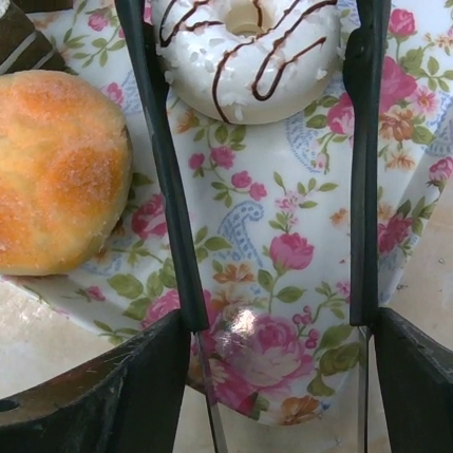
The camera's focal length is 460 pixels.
<question>Suppose a robot drags the orange sugared bun a little to the left. Relative to the image, is that toward the centre or away from the centre?
(A) toward the centre
(B) away from the centre</question>
<answer>B</answer>
<question>Should a stitched panorama frame go on the right or left edge to reveal more space on the side of the gripper opposite the orange sugared bun?
(A) right
(B) left</question>
<answer>A</answer>
